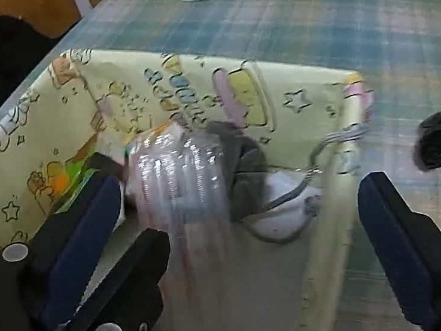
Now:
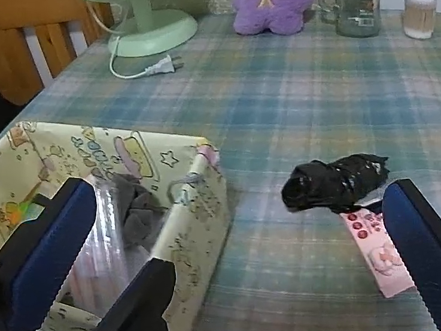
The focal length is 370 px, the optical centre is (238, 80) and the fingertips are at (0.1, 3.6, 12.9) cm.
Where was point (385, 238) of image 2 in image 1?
out of view
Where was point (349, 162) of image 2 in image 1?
out of view
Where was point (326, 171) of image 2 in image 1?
out of view
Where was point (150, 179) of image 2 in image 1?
[260, 129]
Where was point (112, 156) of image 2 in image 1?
[205, 97]
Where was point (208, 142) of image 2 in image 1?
[361, 78]
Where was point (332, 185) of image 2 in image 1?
out of view
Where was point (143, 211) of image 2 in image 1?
[255, 175]
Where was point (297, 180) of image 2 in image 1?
out of view
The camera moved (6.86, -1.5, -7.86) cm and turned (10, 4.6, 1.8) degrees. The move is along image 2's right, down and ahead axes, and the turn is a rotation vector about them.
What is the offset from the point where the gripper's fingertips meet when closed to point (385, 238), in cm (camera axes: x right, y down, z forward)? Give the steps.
Match in image 1: out of view, so can't triangulate
Depth: about 25.9 cm
Right of the camera: about 11.8 cm
Down from the camera: about 12.7 cm
From the fingertips = (right, down, depth) - fingertips = (11.8, 12.7, 25.9) - (0.1, 3.6, 12.9) = (11.7, 9.1, 13.0) cm
Would the fingertips close on that exact spot? no
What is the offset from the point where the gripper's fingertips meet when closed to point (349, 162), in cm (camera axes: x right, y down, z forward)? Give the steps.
Match in image 1: out of view, so can't triangulate
Depth: about 31.9 cm
Right of the camera: about 10.1 cm
Down from the camera: about 7.4 cm
From the fingertips = (right, down, depth) - fingertips = (10.1, 7.4, 31.9) - (0.1, 3.6, 12.9) = (10.0, 3.8, 19.0) cm
Would the fingertips close on that exact spot? no
